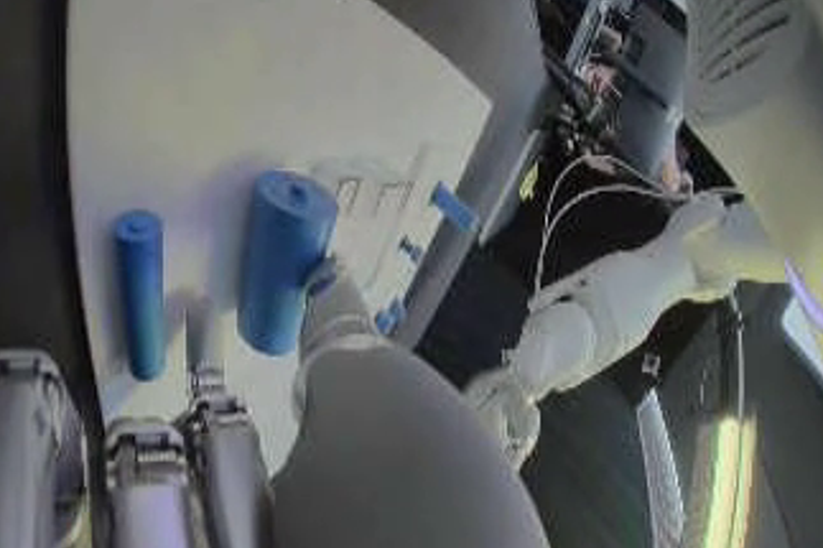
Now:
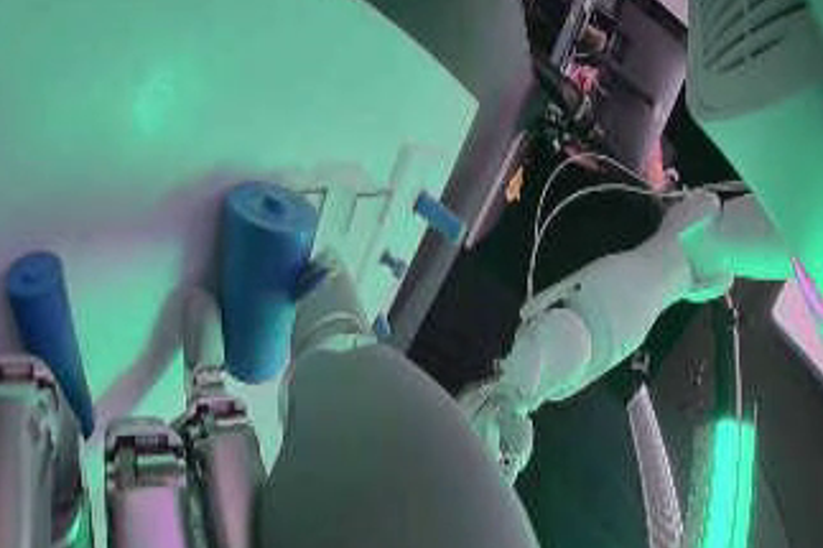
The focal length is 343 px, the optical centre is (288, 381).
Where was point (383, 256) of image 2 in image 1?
[402, 242]
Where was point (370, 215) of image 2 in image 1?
[393, 203]
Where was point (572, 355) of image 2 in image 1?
[577, 348]
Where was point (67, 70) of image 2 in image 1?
[175, 66]
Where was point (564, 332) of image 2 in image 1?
[570, 325]
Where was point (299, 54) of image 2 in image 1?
[343, 65]
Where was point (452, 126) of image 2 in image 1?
[467, 125]
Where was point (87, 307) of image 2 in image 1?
[167, 261]
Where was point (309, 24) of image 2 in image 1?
[352, 40]
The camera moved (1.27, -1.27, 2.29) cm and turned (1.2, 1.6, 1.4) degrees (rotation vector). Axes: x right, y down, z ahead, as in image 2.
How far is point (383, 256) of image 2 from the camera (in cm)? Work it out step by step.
In image 1: (402, 242)
Lens distortion: too large to triangulate
Depth ~ 25.1 cm
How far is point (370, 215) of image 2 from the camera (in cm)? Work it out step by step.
In image 1: (393, 203)
Lens distortion: too large to triangulate
Depth ~ 16.8 cm
